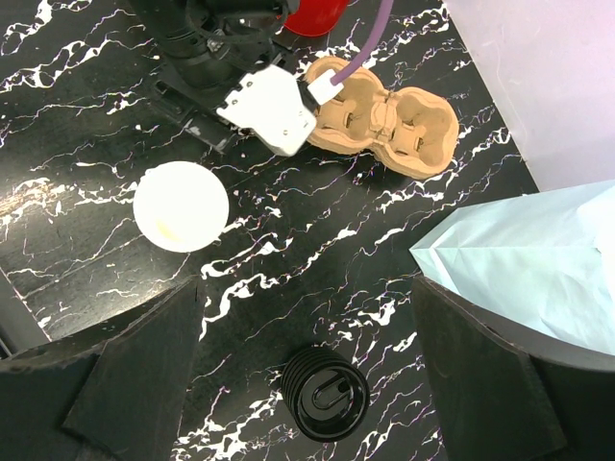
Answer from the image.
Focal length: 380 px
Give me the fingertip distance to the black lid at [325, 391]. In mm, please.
321
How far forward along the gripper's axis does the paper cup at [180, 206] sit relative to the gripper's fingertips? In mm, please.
174
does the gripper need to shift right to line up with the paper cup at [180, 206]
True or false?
false
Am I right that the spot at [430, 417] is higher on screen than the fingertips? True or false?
false
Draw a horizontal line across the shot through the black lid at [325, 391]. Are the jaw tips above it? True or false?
true
